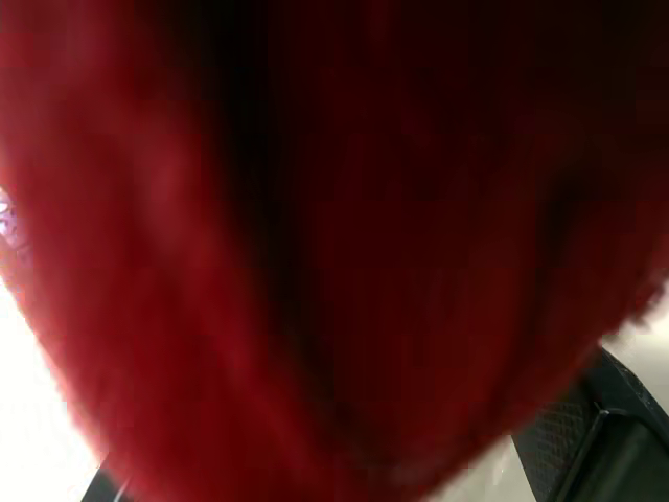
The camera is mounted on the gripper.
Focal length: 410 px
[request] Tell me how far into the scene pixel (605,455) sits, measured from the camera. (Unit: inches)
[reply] 2.4 inches from the camera.
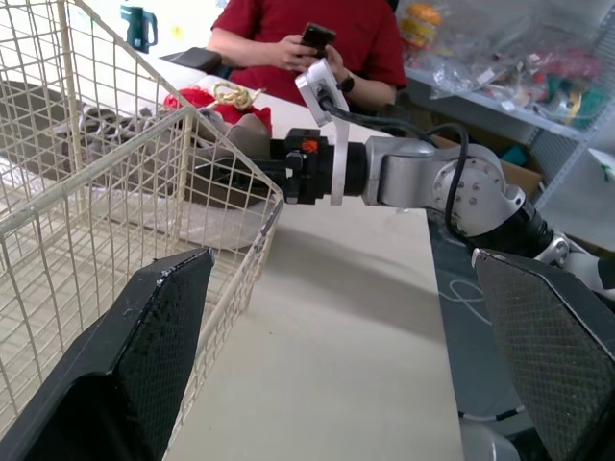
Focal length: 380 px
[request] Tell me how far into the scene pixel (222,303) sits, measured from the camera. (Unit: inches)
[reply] 6.6 inches from the camera.
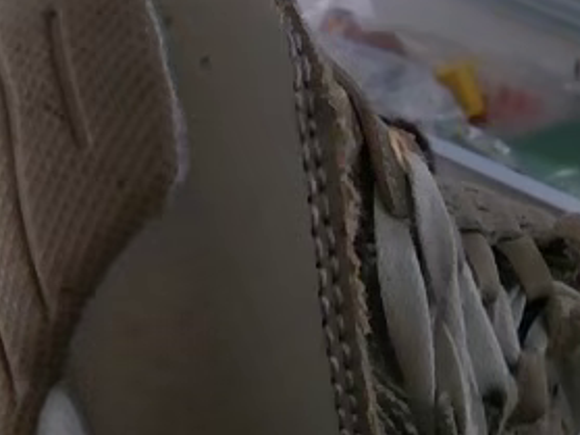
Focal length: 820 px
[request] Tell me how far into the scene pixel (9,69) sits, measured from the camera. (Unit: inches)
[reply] 2.6 inches from the camera.
